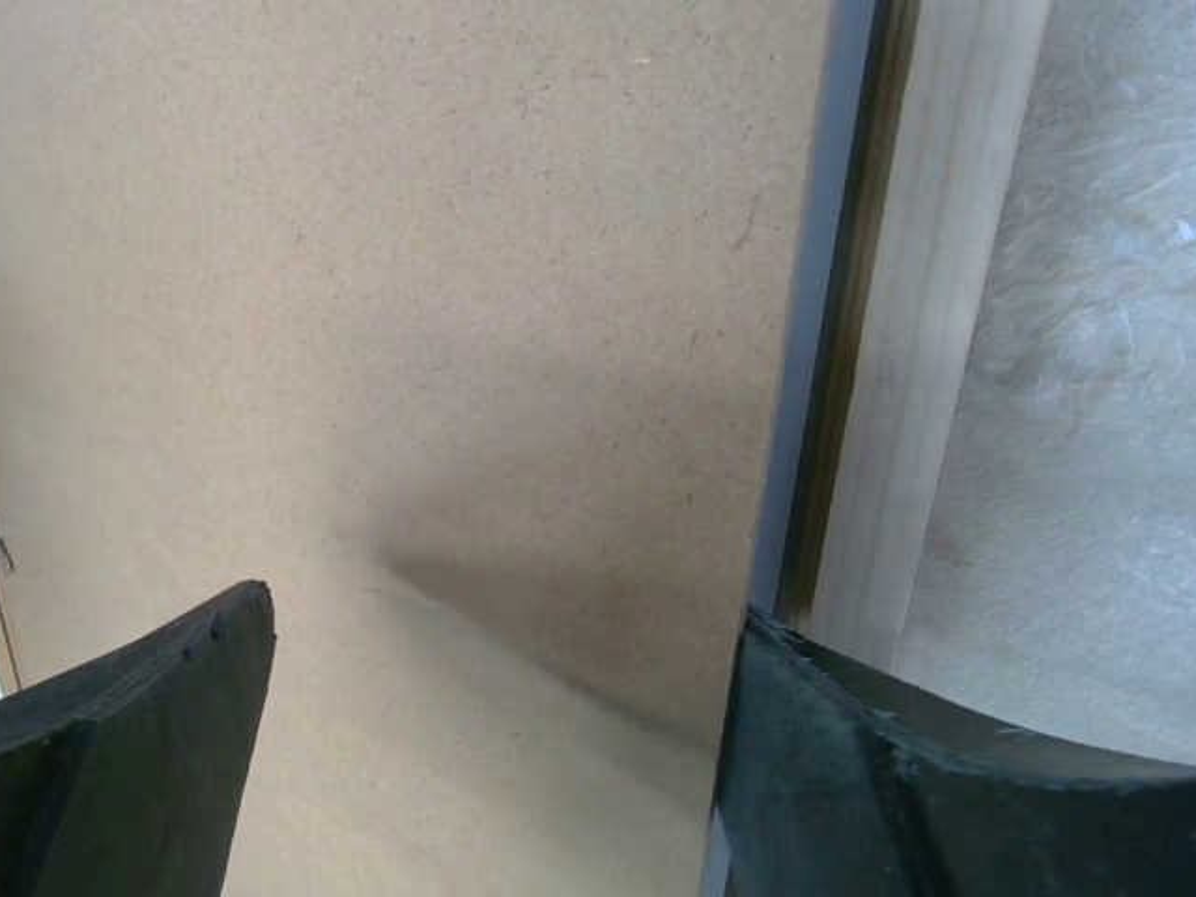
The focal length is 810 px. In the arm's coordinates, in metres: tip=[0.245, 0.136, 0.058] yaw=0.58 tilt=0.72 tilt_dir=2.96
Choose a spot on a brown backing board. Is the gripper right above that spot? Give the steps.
Brown backing board: at (352, 253)
Going straight down, the gripper lands at: (487, 593)
Gap right in the picture ≈ -0.031 m
Gap up in the picture ≈ 0.060 m
Picture right, in the arm's axes = (cos(yaw), sin(yaw)) = (cos(0.58), sin(0.58)) = (0.836, 0.548)
Picture up, in the arm's axes = (-sin(yaw), cos(yaw)) = (-0.548, 0.836)
Move = gap right * picture right + gap up * picture up = -0.031 * (0.836, 0.548) + 0.060 * (-0.548, 0.836) = (-0.059, 0.033) m
Goal = tip + move = (0.245, 0.136) + (-0.059, 0.033) = (0.186, 0.169) m
Length of the move = sqrt((-0.059)^2 + 0.033^2) = 0.068 m
Lined up (within 0.02 m)? 0.068 >= 0.02, so no
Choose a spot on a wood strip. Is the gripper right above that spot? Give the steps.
Wood strip: at (909, 318)
Going straight down, the gripper lands at: (487, 593)
Gap right in the picture ≈ 0.060 m
Gap up in the picture ≈ 0.052 m
Picture right, in the arm's axes = (cos(yaw), sin(yaw)) = (cos(0.58), sin(0.58)) = (0.836, 0.548)
Picture up, in the arm's axes = (-sin(yaw), cos(yaw)) = (-0.548, 0.836)
Move = gap right * picture right + gap up * picture up = 0.060 * (0.836, 0.548) + 0.052 * (-0.548, 0.836) = (0.022, 0.076) m
Goal = tip + move = (0.245, 0.136) + (0.022, 0.076) = (0.267, 0.212) m
Length of the move = sqrt(0.022^2 + 0.076^2) = 0.079 m
Lined up (within 0.02 m)? 0.079 >= 0.02, so no
